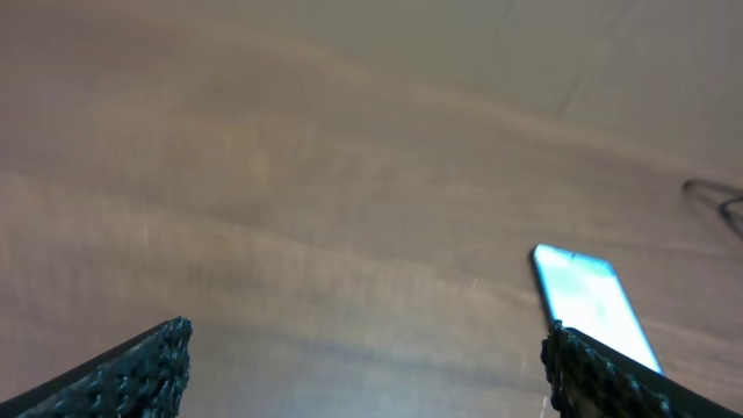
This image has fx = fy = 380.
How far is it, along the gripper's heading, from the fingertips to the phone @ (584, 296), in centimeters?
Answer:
16.1 cm
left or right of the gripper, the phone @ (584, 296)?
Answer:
right
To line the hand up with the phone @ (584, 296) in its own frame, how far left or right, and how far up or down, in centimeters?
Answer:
right by 16.5 cm, then down by 11.6 cm
